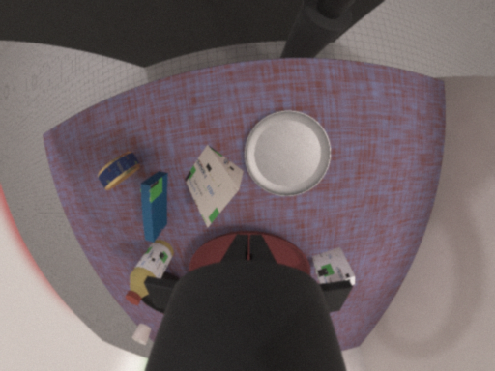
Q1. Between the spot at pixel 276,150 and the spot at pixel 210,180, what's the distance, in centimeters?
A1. 12

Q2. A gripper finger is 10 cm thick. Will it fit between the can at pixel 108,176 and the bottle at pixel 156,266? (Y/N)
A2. Y.

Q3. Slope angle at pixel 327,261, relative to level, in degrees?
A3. 90

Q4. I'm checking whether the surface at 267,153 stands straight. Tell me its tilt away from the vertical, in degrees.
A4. 90

